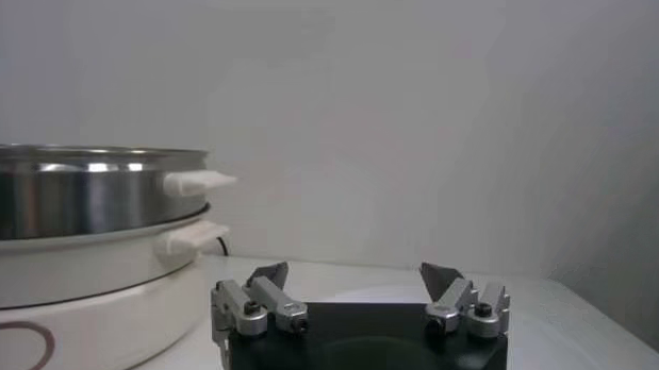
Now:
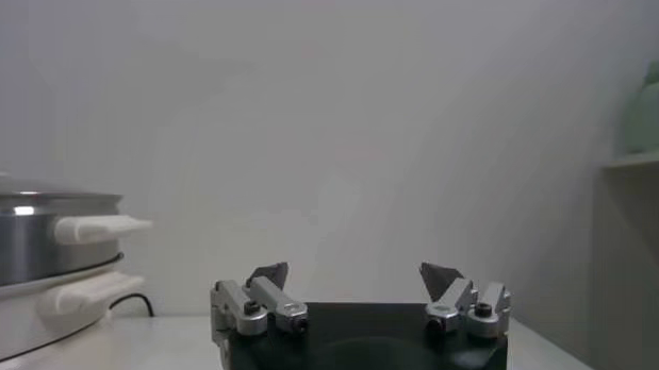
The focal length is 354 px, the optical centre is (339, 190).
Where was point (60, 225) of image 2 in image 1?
[167, 181]
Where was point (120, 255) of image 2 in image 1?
[208, 205]
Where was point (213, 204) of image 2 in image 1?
[281, 157]
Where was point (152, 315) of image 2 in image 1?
[227, 254]
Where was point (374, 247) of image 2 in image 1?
[434, 205]
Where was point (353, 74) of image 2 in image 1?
[425, 25]
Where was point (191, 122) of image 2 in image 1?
[260, 76]
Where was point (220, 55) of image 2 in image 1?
[289, 6]
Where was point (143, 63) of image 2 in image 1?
[215, 16]
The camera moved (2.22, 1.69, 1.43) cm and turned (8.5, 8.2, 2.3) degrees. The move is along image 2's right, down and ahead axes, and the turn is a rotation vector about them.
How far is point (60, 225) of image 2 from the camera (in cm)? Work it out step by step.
Match in image 1: (167, 181)
Lens distortion: small
With the camera's turn undone = (167, 181) rotated by (-8.5, -8.2, -2.3) degrees = (98, 244)
Disparity in x = 98 - 60 = 38 px
Pixels from centre = 98 - 339 = -241 px
Depth = (focal length * move right - pixels from centre * move ahead) / disparity = (354 * 2.22 - (-241) * 1.43) / 38 = (785.88 - (-344.63)) / 38 = 1130.51 / 38 = 29.8 cm
